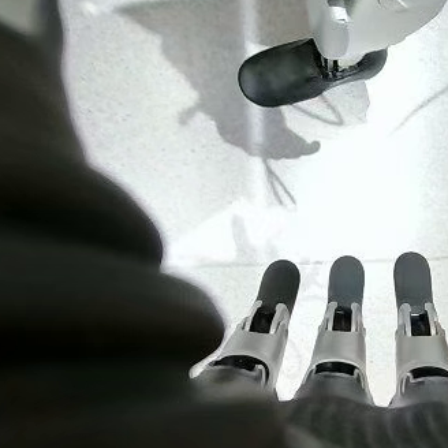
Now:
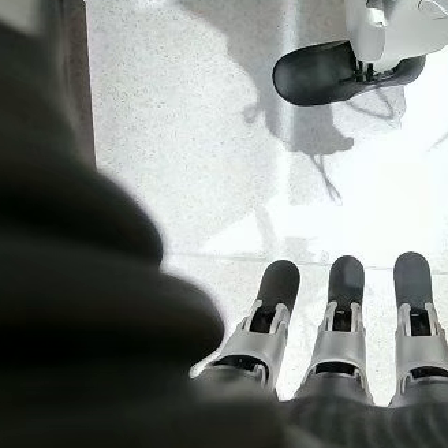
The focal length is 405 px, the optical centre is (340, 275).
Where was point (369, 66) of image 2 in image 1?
[334, 62]
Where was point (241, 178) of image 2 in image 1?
[216, 184]
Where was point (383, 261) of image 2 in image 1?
[365, 253]
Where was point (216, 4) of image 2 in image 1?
[174, 12]
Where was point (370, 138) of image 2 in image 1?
[337, 133]
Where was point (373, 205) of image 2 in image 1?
[350, 199]
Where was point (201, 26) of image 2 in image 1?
[160, 35]
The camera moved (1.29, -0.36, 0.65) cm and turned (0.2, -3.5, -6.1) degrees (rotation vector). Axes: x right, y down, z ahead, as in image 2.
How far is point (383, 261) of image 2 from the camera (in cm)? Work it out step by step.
In image 1: (365, 253)
Lens distortion: small
With the camera's turn undone = (365, 253) rotated by (-0.2, 3.5, 6.1) degrees = (392, 258)
Parallax in x = 392 - 383 = 9 px, too small to triangulate
Estimated depth: about 52.0 cm
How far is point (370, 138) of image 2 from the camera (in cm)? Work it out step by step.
In image 1: (337, 133)
Lens distortion: small
With the camera's turn undone = (337, 133) rotated by (-0.2, 3.5, 6.1) degrees = (377, 136)
Parallax in x = 377 - 370 = 7 px, too small to triangulate
Estimated depth: about 48.5 cm
